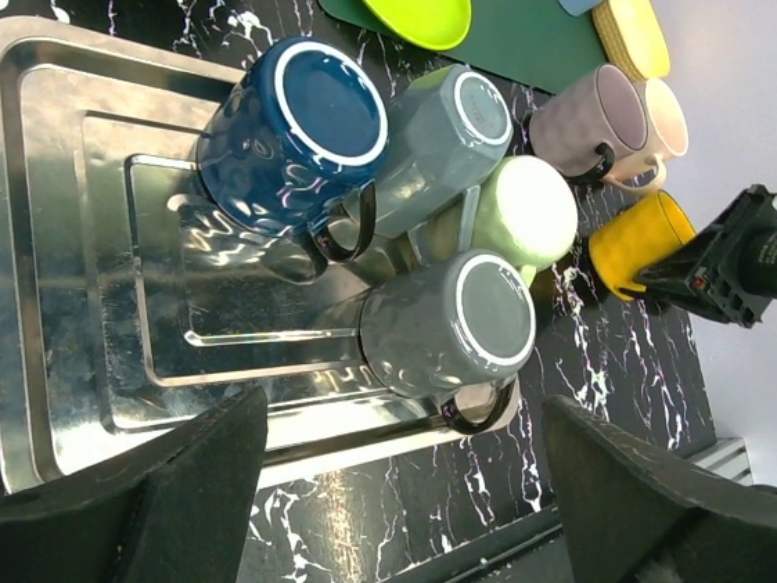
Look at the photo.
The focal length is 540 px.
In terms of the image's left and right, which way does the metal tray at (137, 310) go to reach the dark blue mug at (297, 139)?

right

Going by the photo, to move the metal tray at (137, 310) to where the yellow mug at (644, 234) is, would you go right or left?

right

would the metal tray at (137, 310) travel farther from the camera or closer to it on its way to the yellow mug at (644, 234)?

farther

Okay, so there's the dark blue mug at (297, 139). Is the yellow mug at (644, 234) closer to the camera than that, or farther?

farther

